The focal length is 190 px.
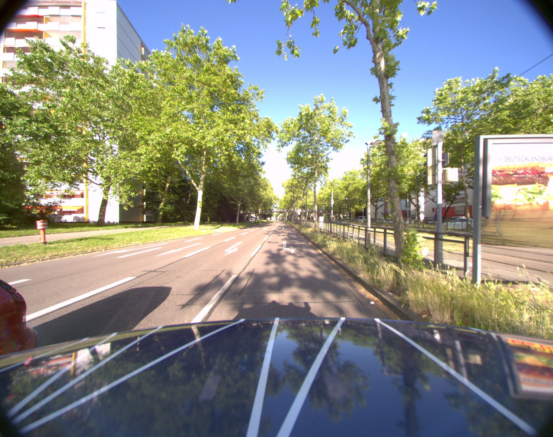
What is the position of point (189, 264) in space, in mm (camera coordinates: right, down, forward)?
(-3463, 1743, 7657)

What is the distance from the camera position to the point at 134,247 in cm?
1230

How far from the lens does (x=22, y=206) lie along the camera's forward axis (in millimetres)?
14124

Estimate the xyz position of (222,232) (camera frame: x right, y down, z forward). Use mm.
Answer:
(-6914, 1515, 24392)

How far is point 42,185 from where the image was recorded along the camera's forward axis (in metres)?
14.9

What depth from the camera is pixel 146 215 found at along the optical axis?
41.9 m

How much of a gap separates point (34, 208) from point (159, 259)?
1806 cm

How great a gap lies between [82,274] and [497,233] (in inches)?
431

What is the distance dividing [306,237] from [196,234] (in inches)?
443

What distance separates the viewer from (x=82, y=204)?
111 feet

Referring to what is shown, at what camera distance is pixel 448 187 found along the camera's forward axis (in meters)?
5.43

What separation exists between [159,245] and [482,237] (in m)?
15.6

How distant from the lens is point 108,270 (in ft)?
23.0

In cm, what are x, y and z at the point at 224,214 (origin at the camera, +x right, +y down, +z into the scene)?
(-1496, -178, 5527)

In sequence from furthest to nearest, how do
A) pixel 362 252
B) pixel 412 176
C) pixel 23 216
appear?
pixel 23 216 > pixel 362 252 > pixel 412 176

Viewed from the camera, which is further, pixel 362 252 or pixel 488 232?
pixel 362 252

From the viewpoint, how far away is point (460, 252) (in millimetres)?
3601

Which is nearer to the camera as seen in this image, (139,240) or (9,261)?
(9,261)

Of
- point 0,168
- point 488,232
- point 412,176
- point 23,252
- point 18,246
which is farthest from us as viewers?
point 0,168

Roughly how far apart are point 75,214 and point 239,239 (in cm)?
3626

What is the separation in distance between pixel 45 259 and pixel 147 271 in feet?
18.3

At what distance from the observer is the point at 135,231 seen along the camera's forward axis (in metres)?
18.4

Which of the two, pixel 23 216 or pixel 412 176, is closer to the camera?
pixel 412 176
